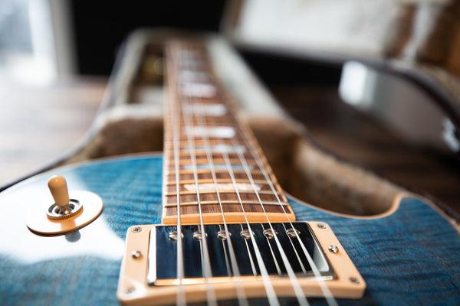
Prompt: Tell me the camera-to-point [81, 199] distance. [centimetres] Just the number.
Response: 22.6

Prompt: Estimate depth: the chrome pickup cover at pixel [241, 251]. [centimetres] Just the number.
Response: 20.0

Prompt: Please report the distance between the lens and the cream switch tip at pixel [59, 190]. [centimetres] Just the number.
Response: 21.1

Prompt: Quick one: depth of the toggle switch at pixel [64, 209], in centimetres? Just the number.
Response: 21.5

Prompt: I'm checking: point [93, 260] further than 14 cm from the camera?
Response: yes

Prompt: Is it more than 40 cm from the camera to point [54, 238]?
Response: no

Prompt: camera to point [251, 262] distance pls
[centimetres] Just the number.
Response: 19.5

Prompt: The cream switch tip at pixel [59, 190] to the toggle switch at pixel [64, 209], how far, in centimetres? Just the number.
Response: 1.0

